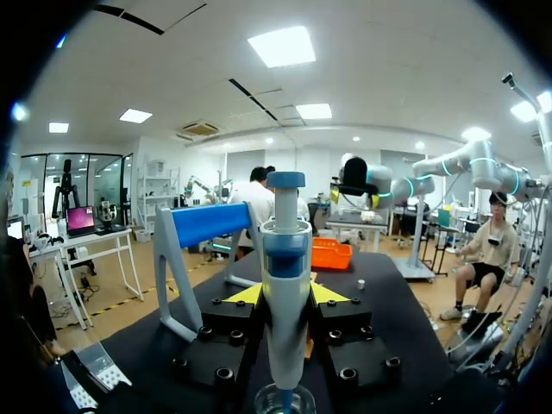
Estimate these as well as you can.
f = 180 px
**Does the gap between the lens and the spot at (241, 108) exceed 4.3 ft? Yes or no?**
yes

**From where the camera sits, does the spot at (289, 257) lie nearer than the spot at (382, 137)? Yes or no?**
yes

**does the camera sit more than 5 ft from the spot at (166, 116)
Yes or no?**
yes

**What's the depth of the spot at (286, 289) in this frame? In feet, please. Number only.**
0.3

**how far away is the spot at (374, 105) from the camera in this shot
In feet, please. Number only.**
8.1

